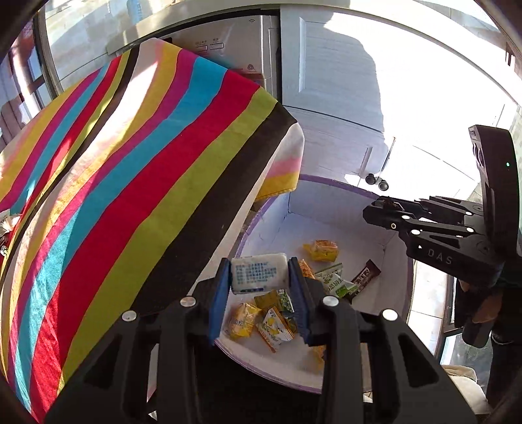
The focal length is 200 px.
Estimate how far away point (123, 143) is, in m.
0.265
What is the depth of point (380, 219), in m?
0.156
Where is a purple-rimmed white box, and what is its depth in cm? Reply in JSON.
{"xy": [326, 181], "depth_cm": 34.1}
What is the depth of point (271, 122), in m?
0.254
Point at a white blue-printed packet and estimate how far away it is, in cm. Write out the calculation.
Pixel: (259, 277)
Edges: (258, 255), (261, 292)
Apparent size = √((261 − 258)² + (292 − 255)²) = 37 px
True size ≈ 2.1 cm
Distance from the camera = focal length × true size ÷ apparent size = 200 × 2.1 ÷ 37 = 11.4 cm
